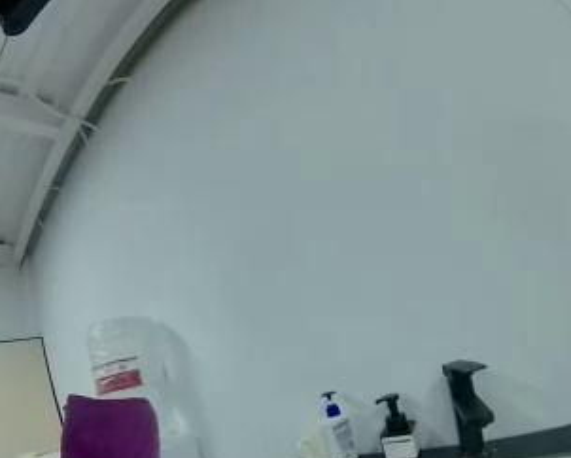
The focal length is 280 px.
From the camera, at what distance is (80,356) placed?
4.789 feet

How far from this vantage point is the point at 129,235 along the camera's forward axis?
122.4 cm

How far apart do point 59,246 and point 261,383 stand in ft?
6.641

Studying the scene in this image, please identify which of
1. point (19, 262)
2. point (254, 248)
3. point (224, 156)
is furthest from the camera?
point (19, 262)

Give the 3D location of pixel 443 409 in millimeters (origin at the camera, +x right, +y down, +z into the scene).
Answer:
(341, 349, 469)

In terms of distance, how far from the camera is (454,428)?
1.458 ft

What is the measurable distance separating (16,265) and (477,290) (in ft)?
12.241

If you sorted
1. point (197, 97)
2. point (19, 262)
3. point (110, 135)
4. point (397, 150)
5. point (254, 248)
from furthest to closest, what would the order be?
point (19, 262), point (110, 135), point (197, 97), point (254, 248), point (397, 150)

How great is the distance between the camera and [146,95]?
1.373 metres

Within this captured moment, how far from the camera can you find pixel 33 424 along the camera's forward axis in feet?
5.073

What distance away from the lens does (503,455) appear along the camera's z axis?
1.089 ft

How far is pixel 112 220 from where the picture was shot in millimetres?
1355

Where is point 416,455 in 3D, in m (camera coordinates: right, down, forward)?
(0.280, 0.430, 0.424)

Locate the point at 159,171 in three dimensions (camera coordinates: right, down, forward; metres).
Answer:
(-0.506, -0.256, 1.166)

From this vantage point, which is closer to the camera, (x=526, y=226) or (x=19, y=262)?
(x=526, y=226)

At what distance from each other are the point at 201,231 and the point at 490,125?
2.761ft

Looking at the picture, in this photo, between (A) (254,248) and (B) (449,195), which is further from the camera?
(A) (254,248)

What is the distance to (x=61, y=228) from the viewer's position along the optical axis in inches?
73.68

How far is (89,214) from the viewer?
5.082ft

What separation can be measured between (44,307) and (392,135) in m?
2.849

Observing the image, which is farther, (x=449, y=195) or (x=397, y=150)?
(x=397, y=150)

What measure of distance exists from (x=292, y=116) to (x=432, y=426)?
2.829 ft

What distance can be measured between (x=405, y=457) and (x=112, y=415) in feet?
1.885
